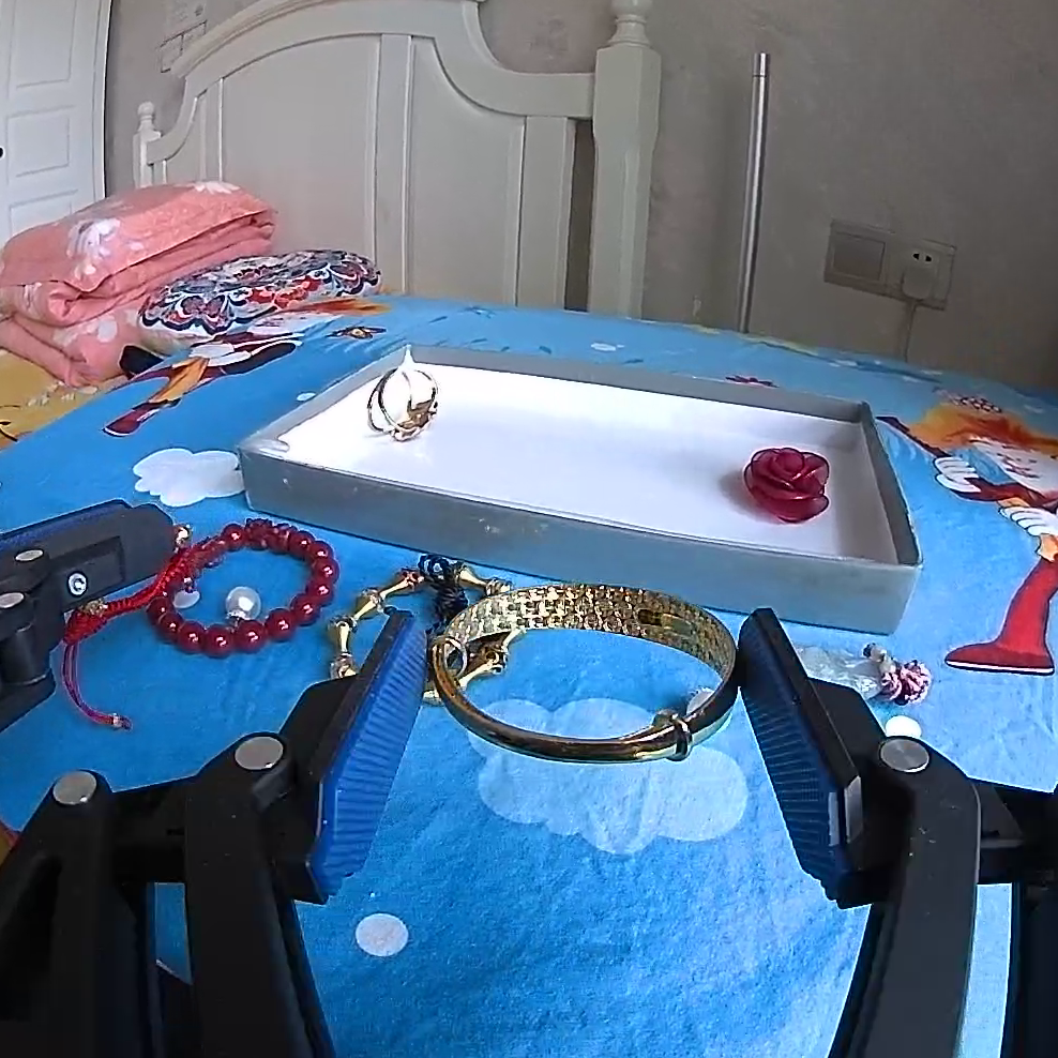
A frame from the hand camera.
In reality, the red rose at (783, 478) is 4 centimetres wide.
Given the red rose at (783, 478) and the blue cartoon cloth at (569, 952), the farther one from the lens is the red rose.
